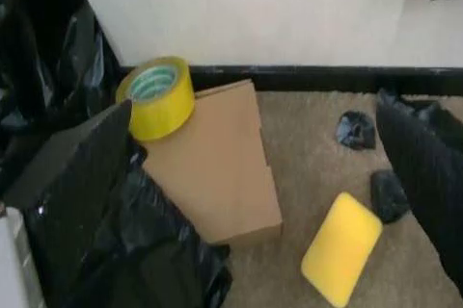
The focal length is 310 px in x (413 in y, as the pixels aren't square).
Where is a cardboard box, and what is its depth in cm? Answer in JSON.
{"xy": [215, 162], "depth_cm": 47.0}
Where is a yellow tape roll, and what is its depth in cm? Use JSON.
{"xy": [155, 96], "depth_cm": 46.2}
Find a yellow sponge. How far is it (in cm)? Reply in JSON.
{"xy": [342, 248], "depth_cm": 42.7}
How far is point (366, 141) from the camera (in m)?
0.507
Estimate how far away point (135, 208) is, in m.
0.455
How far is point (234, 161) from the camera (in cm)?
46.7
